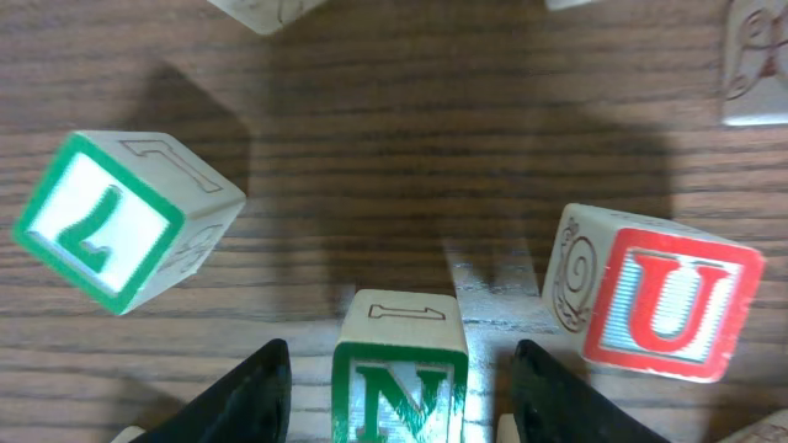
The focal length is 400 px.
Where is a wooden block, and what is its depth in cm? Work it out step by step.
Location: (400, 355)
Endpoints: (334, 366), (467, 366)
Apparent span = 467 - 334 = 133 px
Real span ≈ 2.9 cm
Distance from the camera = focal length * real span / apparent span = 400 * 2.9 / 133 = 8.7 cm
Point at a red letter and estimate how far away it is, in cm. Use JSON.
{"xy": [658, 265], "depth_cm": 7.9}
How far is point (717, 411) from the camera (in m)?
0.12
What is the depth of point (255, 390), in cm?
7.7
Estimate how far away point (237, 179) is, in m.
0.11
